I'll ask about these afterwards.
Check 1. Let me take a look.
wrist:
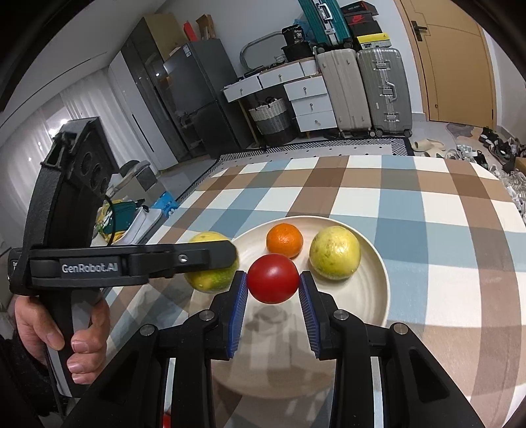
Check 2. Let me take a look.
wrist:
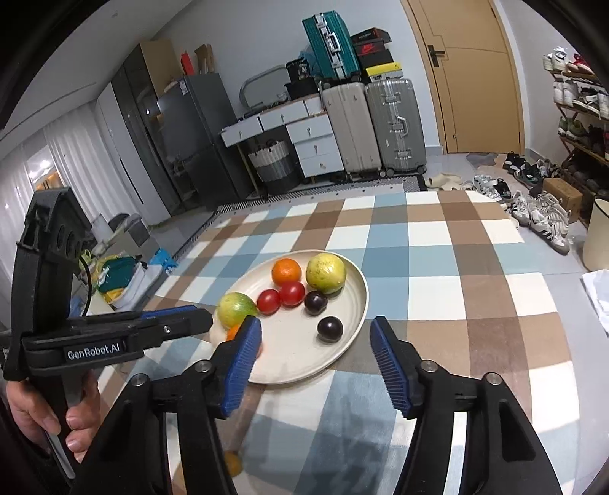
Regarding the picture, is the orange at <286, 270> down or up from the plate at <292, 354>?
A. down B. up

B

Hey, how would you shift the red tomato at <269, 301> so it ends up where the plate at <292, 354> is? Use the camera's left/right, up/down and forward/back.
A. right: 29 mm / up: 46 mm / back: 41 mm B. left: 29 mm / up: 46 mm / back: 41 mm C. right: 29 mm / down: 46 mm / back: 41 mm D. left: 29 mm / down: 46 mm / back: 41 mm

C

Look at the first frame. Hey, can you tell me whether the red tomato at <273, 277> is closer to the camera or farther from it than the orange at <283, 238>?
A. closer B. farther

A

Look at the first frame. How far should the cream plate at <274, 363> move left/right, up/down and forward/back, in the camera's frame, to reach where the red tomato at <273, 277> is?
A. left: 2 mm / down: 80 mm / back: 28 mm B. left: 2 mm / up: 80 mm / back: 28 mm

B

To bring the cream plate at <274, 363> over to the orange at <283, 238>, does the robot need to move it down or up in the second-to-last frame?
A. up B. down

A

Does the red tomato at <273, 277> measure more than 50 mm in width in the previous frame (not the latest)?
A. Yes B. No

B

